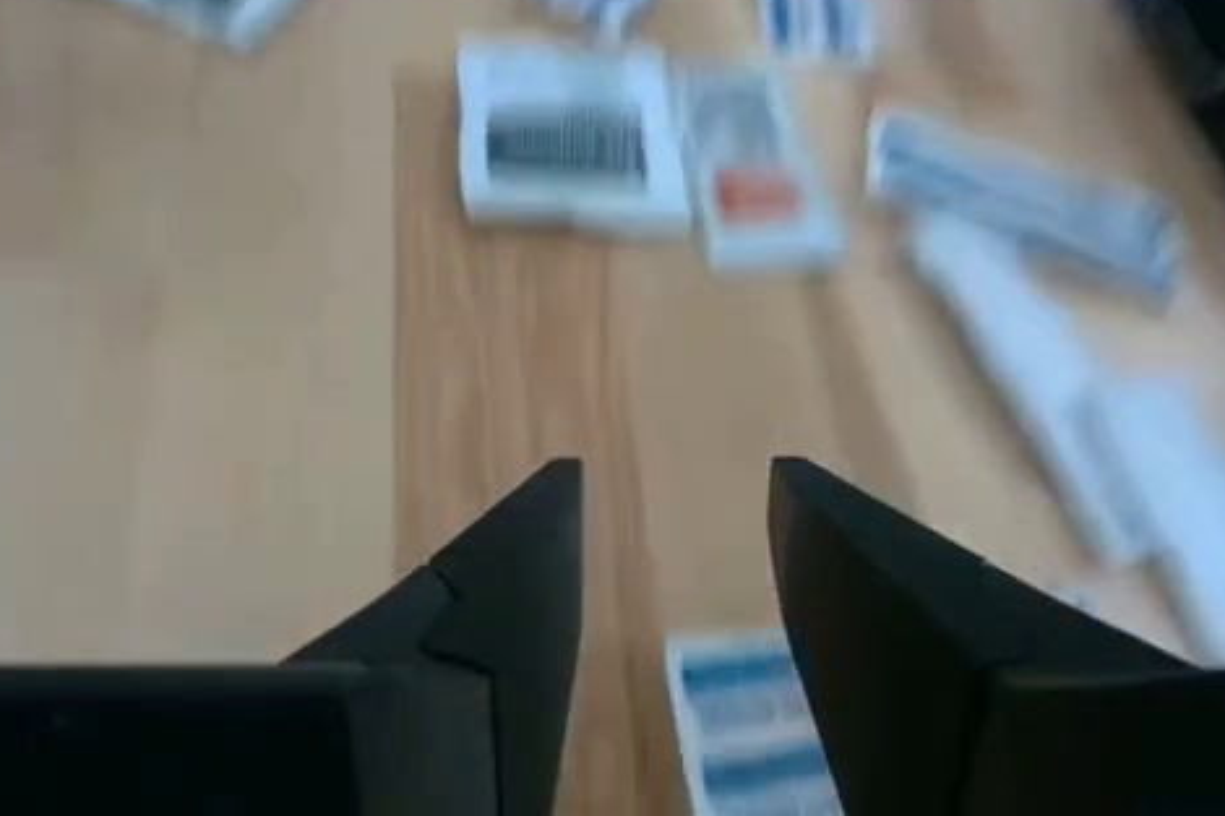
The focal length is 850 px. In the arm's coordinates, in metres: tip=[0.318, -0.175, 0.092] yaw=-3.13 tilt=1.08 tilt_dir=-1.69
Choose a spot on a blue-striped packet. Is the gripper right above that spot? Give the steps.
Blue-striped packet: at (736, 710)
Spot straight below the gripper: (595, 650)
Error right in the image ≈ 0.026 m
Error up in the image ≈ -0.008 m
Image right, in the arm's axes = (cos(yaw), sin(yaw)) = (cos(-3.13), sin(-3.13)) = (-1.000, -0.012)
Image up, in the arm's axes = (-sin(yaw), cos(yaw)) = (0.012, -1.000)
Move = error right · image right + error up · image up = 0.026 · (-1.000, -0.012) + (-0.008) · (0.012, -1.000) = (-0.026, 0.008) m
New position = tip + move = (0.318, -0.175) + (-0.026, 0.008) = (0.292, -0.167) m
Distance to move = √((-0.026)² + 0.008²) = 0.027 m
Lined up (within 0.02 m)? 0.027 ≥ 0.02, so no
